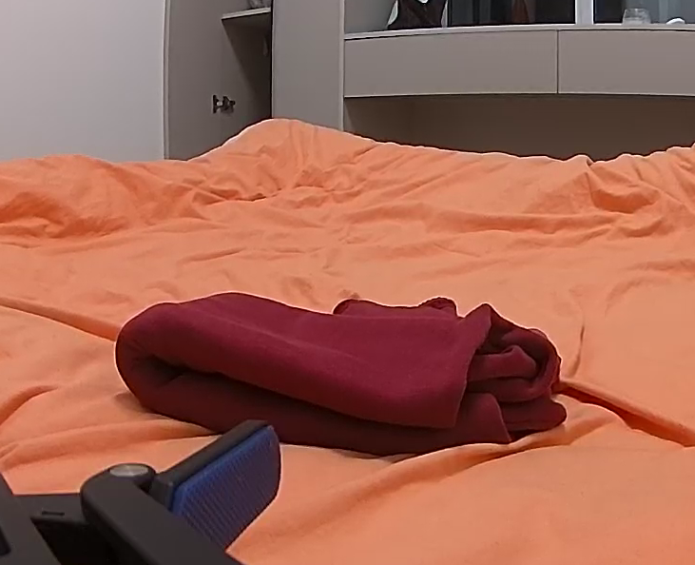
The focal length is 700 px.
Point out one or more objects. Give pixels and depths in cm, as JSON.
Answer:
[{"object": "garment", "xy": [347, 370], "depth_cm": 33.6}]

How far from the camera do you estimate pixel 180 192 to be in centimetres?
125.4

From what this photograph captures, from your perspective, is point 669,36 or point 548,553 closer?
point 548,553

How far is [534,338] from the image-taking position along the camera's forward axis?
36.3 centimetres

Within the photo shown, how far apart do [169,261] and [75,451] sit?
623mm

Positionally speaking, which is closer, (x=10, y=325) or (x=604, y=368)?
(x=10, y=325)

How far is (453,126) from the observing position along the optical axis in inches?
87.41

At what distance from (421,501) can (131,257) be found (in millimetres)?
728

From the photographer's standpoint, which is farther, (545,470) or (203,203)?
(203,203)

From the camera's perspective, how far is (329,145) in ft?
5.186

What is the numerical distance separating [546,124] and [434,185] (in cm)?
94.2

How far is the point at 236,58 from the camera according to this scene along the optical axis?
99.07 inches

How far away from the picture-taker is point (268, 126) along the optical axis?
1.609 metres

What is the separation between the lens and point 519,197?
3.630 ft

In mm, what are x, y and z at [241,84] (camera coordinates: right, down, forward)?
(-421, -733, 2565)

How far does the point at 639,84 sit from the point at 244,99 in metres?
1.451

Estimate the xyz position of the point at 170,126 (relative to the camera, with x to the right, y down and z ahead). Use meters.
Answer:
(-0.614, -0.512, 2.300)

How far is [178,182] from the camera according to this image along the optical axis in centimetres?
126.7
